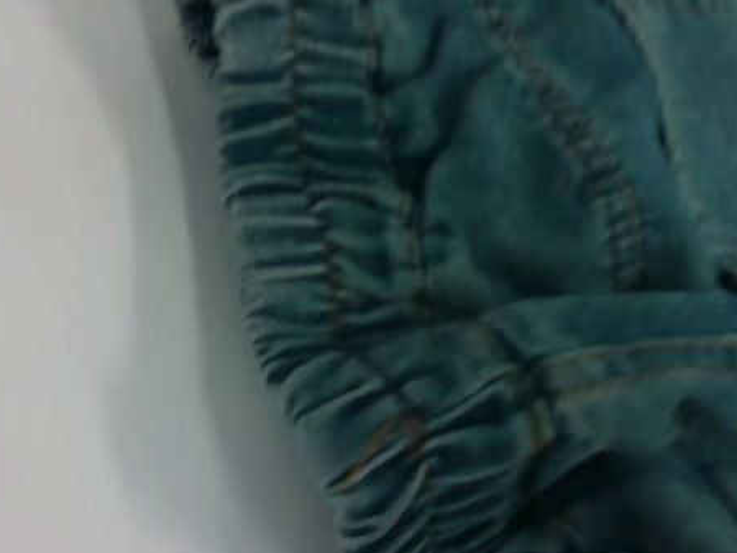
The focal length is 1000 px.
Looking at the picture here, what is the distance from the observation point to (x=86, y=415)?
203 millimetres

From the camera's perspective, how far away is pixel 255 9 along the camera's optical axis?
233mm

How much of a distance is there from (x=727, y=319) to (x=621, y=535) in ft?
0.225

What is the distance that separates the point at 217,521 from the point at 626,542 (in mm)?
90

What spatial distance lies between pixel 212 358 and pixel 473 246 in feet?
0.229

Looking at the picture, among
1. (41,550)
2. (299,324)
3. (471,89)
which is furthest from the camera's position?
(471,89)

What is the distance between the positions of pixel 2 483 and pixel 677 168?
0.652ft

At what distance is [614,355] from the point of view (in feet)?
0.751

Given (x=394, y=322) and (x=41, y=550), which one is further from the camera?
(x=394, y=322)

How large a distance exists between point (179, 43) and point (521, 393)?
117 millimetres

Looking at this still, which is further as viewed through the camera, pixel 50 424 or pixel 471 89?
pixel 471 89

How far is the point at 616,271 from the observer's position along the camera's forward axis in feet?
0.853

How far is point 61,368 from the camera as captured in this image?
0.204 meters

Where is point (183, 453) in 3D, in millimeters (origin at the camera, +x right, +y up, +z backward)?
(-39, -37, -209)

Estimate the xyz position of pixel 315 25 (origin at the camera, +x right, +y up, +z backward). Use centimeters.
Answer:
(-1.2, 6.0, -24.1)

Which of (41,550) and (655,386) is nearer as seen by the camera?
(41,550)

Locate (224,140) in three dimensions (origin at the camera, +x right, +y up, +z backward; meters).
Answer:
(-0.033, 0.031, -0.232)

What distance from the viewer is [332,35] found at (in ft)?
0.797

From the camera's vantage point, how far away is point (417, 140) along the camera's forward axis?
9.84 inches

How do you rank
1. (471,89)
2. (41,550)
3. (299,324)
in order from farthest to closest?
(471,89), (299,324), (41,550)

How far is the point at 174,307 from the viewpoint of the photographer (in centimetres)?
22.0

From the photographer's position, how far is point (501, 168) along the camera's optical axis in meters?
0.257

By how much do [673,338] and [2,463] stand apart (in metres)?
0.154
